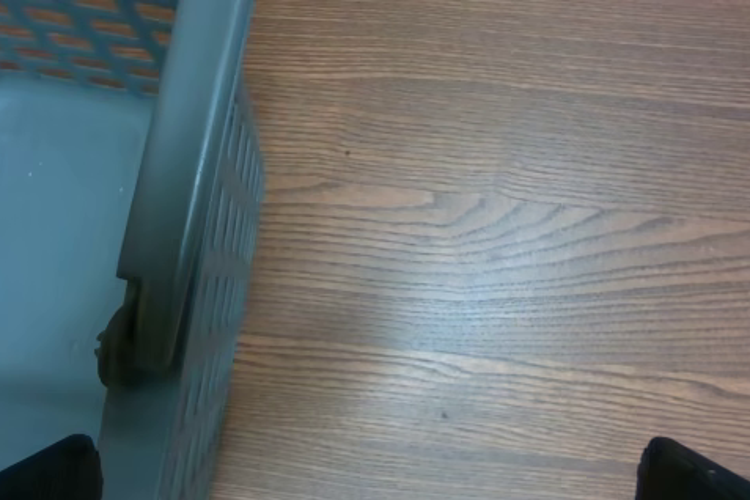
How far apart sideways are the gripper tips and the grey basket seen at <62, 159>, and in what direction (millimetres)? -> Measured sideways from the fingers, the position of the grey basket seen at <62, 159> is 231 mm left.
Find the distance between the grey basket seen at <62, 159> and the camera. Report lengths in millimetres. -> The z-distance from the camera to the grey basket seen at <62, 159> is 388 mm.
